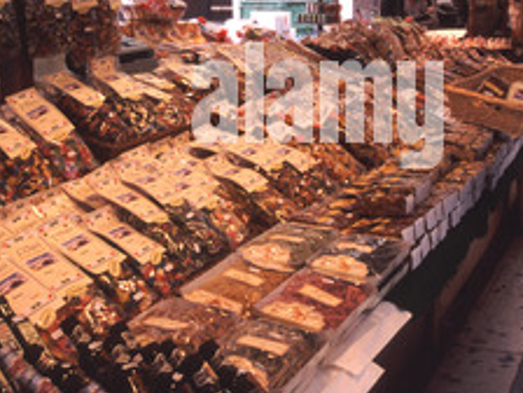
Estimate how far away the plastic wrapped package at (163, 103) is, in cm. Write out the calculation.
Endpoints: (148, 72), (181, 132)
True size ≈ 29.7 cm
Size in the image = √((181 - 148)² + (132 - 72)²) = 68 px
Focal length ≈ 690 px
Depth = focal length × true size / size in the image = 690 × 29.7 / 68 = 301.4 cm
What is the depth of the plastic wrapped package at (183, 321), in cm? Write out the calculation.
Endpoints: (130, 319), (235, 332)
True size ≈ 28.0 cm
Size in the image = √((235 - 130)² + (332 - 319)²) = 106 px
Depth = focal length × true size / size in the image = 690 × 28.0 / 106 = 182.3 cm
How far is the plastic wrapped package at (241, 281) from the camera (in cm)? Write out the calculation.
Endpoints: (180, 292), (288, 275)
True size ≈ 33.6 cm
Size in the image = √((288 - 180)² + (292 - 275)²) = 109 px
Depth = focal length × true size / size in the image = 690 × 33.6 / 109 = 212.7 cm
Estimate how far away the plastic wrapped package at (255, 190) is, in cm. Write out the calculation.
Endpoints: (214, 154), (284, 220)
True size ≈ 36.9 cm
Size in the image = √((284 - 214)² + (220 - 154)²) = 96 px
Depth = focal length × true size / size in the image = 690 × 36.9 / 96 = 265.2 cm
